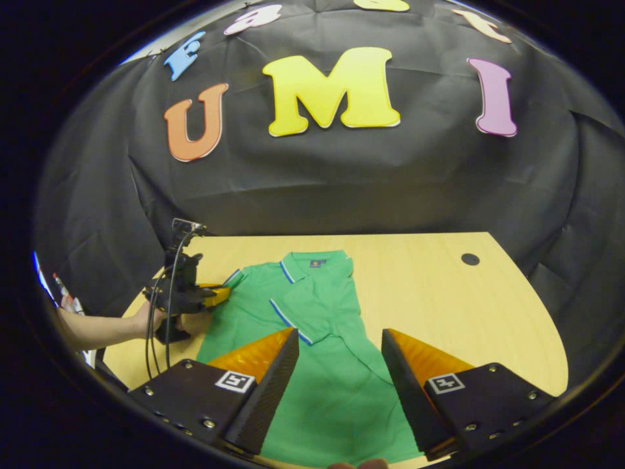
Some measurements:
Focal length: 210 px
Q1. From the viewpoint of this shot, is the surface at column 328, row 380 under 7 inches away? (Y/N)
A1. N

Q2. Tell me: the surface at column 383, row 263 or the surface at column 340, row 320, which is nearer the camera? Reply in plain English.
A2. Of the surface at column 383, row 263 and the surface at column 340, row 320, the camera is closer to the surface at column 340, row 320.

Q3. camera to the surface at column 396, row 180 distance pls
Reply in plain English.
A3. From where the picture was taken, the surface at column 396, row 180 is about 20.4 inches away.

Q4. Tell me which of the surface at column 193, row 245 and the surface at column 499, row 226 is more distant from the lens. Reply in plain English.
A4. Of the pair the surface at column 193, row 245 and the surface at column 499, row 226, the one farther out is the surface at column 193, row 245.

